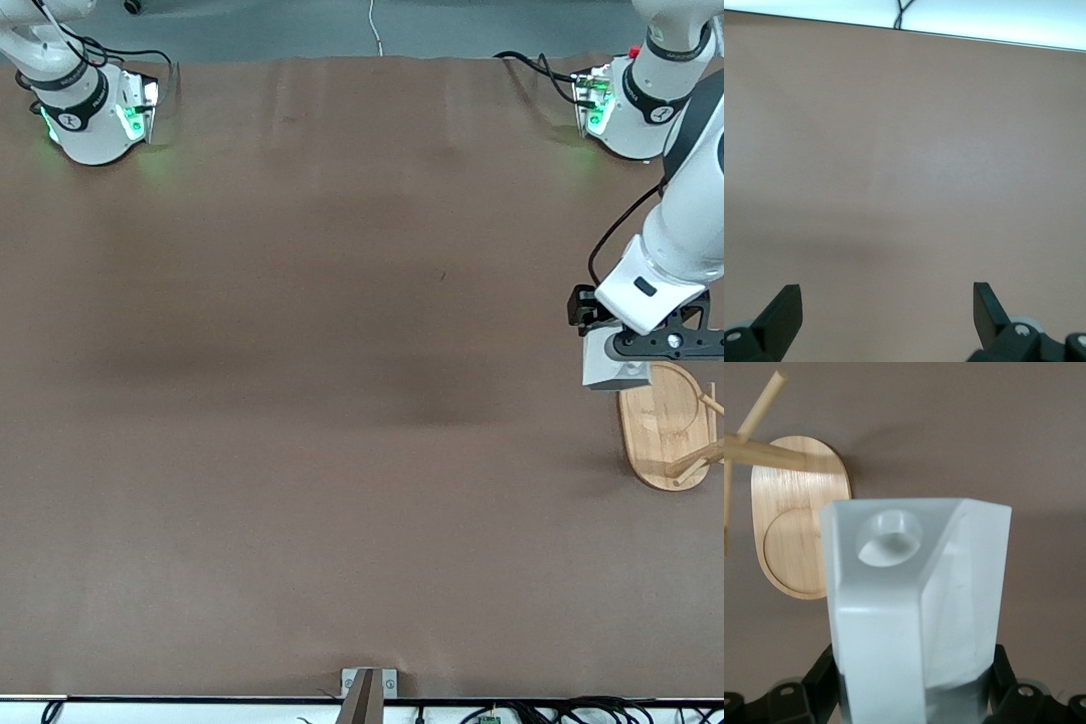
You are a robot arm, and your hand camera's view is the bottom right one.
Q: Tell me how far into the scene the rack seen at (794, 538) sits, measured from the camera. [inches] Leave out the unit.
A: 17.3
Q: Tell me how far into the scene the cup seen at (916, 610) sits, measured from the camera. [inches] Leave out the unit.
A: 3.4
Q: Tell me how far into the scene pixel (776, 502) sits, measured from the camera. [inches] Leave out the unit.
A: 17.1
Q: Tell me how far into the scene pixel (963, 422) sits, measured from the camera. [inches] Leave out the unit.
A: 15.6
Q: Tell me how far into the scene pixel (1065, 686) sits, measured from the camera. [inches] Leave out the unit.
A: 17.2
